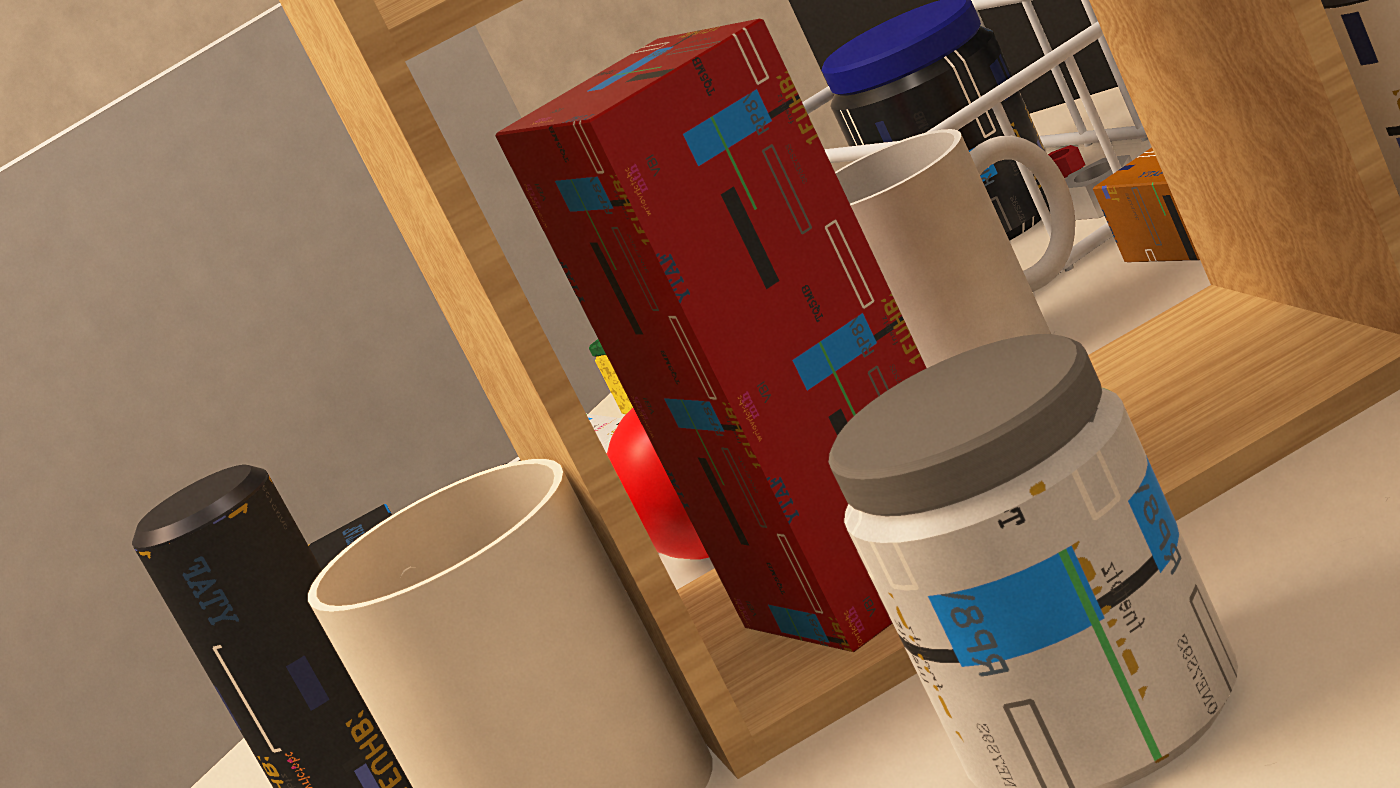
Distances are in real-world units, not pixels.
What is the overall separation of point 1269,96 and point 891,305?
0.15 meters

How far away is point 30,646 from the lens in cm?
124.1

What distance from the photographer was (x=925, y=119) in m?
1.18

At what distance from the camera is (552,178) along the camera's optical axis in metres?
0.81

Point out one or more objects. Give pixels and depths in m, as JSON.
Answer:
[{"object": "jar", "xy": [1033, 568], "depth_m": 0.657}]

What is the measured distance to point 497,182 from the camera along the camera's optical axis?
5.189 ft

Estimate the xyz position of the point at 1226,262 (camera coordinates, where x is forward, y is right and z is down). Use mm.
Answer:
(961, 203, -51)

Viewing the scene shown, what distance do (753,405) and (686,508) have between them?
0.08 meters

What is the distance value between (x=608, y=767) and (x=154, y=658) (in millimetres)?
584

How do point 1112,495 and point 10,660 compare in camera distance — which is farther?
point 10,660

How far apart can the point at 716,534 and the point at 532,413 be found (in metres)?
0.09

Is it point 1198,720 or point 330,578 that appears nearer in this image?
point 1198,720

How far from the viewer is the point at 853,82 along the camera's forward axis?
1190 millimetres

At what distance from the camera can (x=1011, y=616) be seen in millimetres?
662

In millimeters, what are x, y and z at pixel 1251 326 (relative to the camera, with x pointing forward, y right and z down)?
(925, 204, -25)

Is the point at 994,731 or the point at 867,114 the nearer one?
the point at 994,731

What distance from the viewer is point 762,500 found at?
81.1 centimetres

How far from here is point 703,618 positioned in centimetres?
90.8
